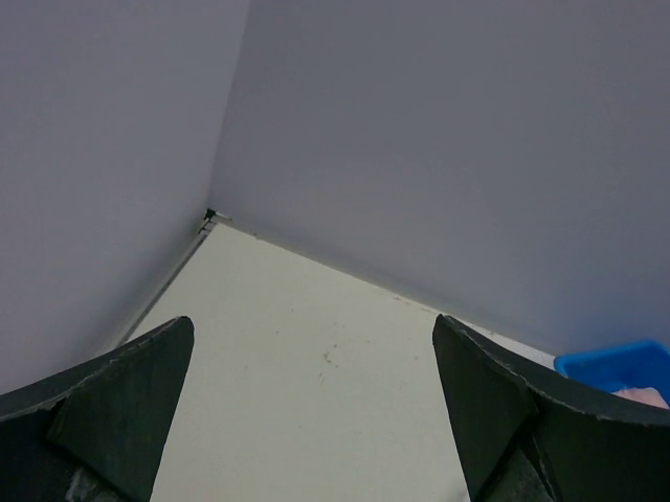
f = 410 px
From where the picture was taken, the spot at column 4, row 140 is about 31.2 cm away.
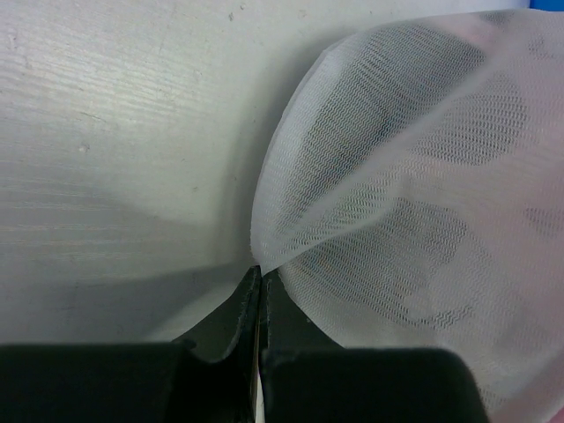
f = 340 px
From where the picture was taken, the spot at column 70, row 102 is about 9.9 cm away.
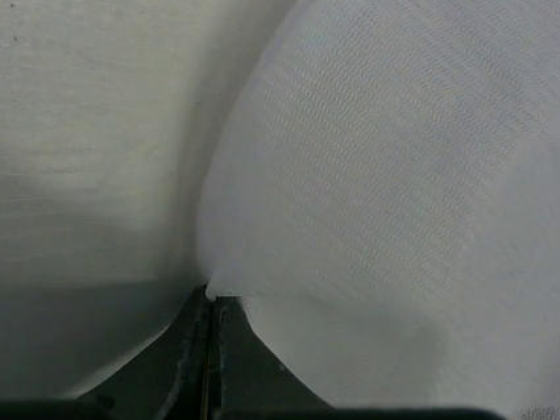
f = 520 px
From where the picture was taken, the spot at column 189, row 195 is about 13.7 cm away.
